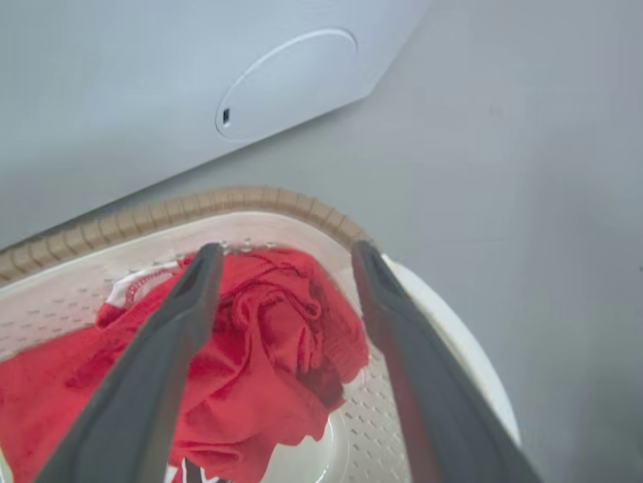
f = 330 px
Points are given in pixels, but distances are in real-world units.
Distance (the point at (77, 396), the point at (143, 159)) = 15.3 cm
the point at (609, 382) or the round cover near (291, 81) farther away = the point at (609, 382)
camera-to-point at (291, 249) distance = 18.8 cm
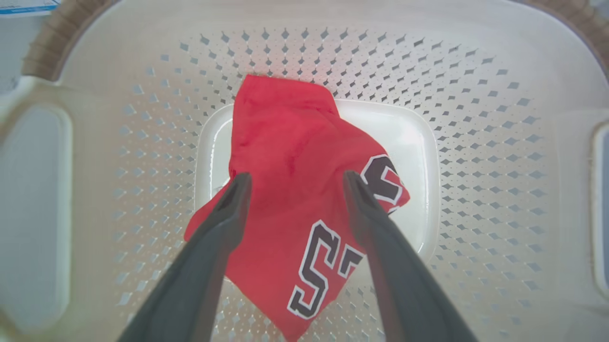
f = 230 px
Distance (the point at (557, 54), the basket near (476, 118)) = 7.3 cm
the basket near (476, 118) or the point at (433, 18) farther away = the basket near (476, 118)
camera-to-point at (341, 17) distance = 13.3 cm
